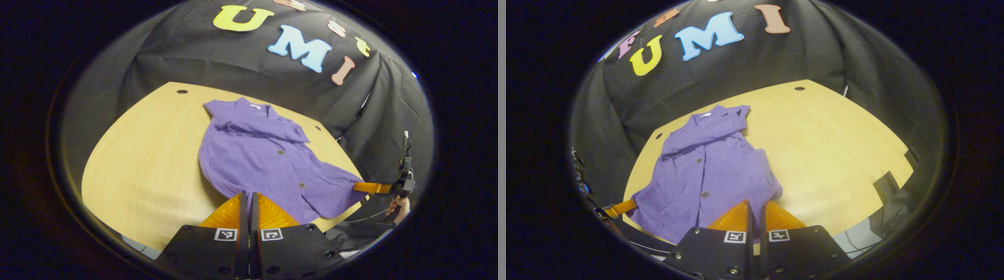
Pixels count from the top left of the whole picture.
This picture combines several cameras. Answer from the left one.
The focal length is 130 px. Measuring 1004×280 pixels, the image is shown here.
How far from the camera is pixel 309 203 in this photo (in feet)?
0.867

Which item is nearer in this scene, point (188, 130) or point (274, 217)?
point (274, 217)

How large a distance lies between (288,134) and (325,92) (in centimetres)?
66.5

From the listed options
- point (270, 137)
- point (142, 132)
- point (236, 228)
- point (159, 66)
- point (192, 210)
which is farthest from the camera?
point (159, 66)

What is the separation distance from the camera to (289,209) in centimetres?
23.6

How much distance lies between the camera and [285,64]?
0.618 metres

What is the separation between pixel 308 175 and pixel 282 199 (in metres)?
0.149

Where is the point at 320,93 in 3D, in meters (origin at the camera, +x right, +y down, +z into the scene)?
(0.539, -0.429, 0.764)

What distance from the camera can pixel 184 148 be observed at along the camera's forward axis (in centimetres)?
29.5

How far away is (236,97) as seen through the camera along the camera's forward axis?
0.699 meters

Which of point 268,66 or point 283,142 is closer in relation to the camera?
point 283,142

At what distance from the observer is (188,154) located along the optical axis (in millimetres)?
286

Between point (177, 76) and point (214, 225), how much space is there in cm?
91.6

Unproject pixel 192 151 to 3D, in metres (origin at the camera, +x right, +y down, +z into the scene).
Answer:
(-0.145, 0.025, 0.298)

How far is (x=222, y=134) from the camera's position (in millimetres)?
373

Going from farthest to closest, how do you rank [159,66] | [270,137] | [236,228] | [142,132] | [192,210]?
[159,66], [270,137], [142,132], [192,210], [236,228]

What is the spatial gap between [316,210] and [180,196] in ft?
1.060

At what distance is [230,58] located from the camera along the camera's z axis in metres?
0.585

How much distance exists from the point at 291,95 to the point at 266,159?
66.8 centimetres

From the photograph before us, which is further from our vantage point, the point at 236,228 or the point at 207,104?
the point at 207,104

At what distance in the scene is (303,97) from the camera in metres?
0.800

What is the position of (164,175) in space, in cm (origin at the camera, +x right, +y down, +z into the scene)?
(-18.2, 8.1, 21.5)

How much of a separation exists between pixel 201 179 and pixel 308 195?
276mm
